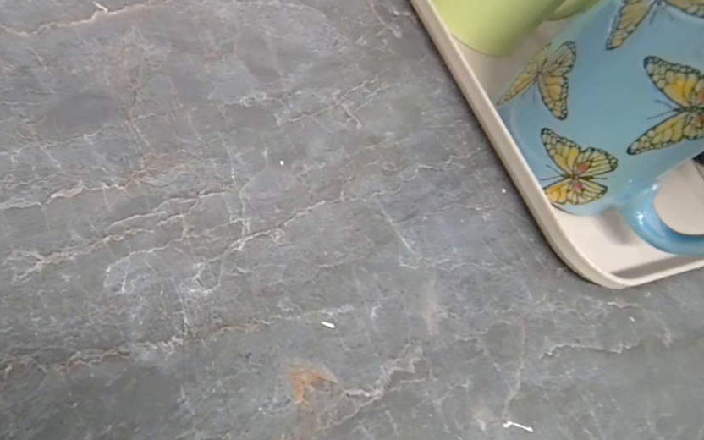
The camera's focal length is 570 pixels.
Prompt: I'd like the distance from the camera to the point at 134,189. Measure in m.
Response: 0.208 m

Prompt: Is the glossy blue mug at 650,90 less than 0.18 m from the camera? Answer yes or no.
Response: no

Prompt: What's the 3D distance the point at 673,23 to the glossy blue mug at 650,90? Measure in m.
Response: 0.029 m

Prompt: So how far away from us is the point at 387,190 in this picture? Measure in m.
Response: 0.290 m

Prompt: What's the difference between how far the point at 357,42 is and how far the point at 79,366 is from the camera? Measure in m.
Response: 0.169 m

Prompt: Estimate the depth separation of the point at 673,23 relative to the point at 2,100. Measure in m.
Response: 0.111 m

